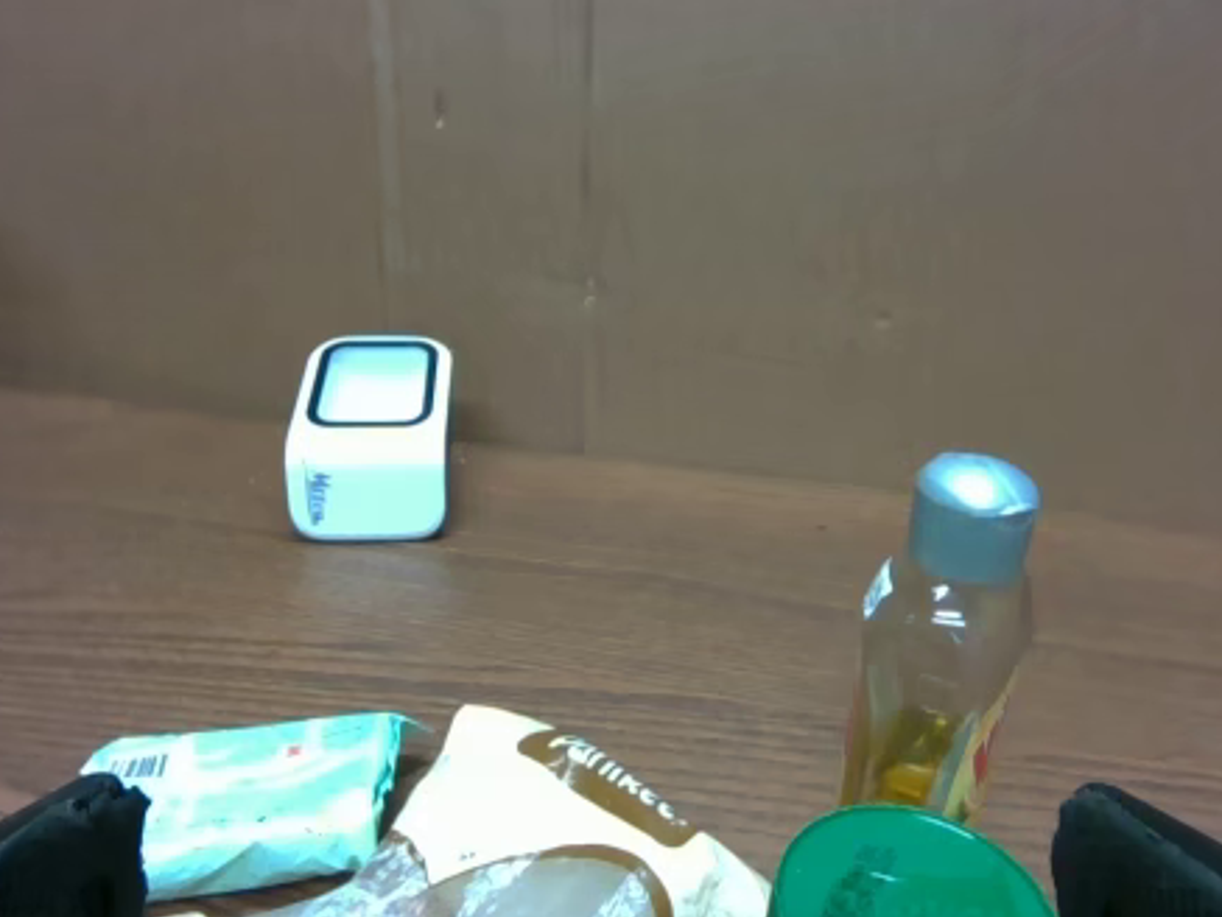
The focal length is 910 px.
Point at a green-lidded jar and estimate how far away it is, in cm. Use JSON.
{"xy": [913, 915], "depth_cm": 20.6}
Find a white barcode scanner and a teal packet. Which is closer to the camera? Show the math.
White barcode scanner: pixel (364, 465), depth ≈ 50.5 cm
Teal packet: pixel (267, 792), depth ≈ 31.2 cm
Compare the depths: 31.2 < 50.5
Closer to the camera: teal packet
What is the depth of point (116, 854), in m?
0.09
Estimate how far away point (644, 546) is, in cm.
52.9
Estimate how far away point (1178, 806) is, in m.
0.35
